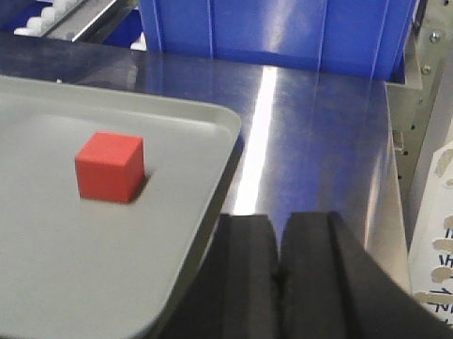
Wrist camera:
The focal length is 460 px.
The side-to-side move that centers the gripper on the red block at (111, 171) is 112 millimetres to the left.
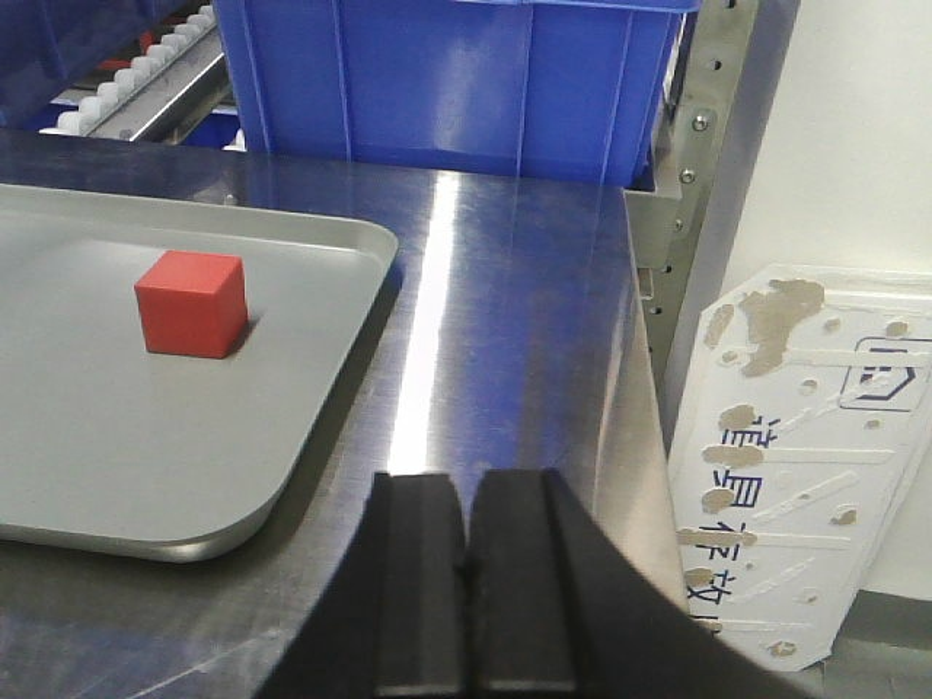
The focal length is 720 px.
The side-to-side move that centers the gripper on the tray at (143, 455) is 123 millimetres to the left.
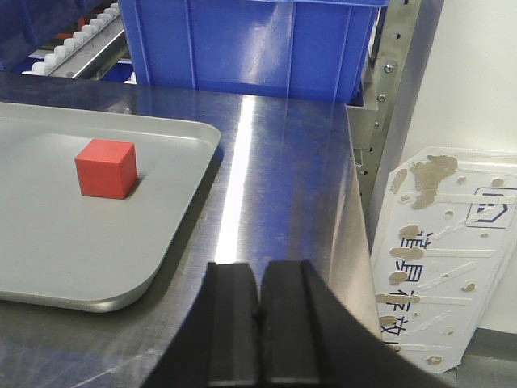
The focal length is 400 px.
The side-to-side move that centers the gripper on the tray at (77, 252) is 124 millimetres to the left.
